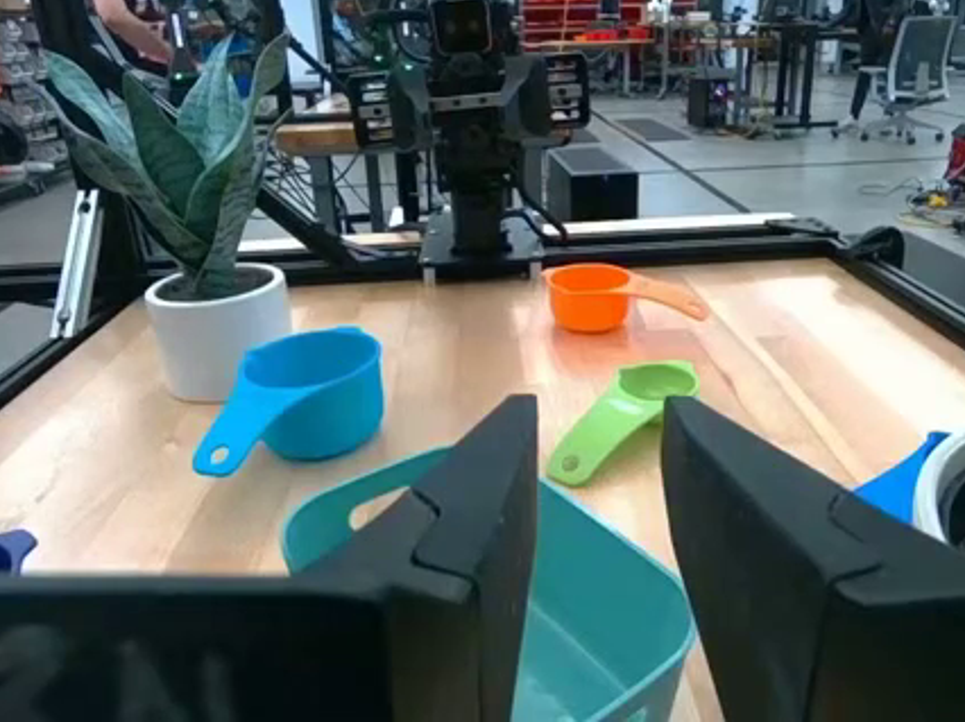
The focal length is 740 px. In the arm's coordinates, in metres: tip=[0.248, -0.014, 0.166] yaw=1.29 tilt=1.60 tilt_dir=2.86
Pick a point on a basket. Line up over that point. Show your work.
Basket: pixel (560, 566)
Where the gripper would land: below the picture
Error right in the picture ~ -0.008 m
Error up in the picture ~ 0.159 m
Picture right, in the arm's axes = (cos(yaw), sin(yaw)) = (cos(1.29), sin(1.29)) = (0.277, 0.961)
Picture up, in the arm's axes = (-sin(yaw), cos(yaw)) = (-0.961, 0.277)
Move = error right * picture right + error up * picture up = -0.008 * (0.277, 0.961) + 0.159 * (-0.961, 0.277) = (-0.155, 0.036) m
New position = tip + move = (0.248, -0.014) + (-0.155, 0.036) = (0.093, 0.022) m
Distance to move = sqrt((-0.155)**2 + 0.036**2) = 0.159 m
Lined up already (within 0.02 m)? 0.159 >= 0.02, so no
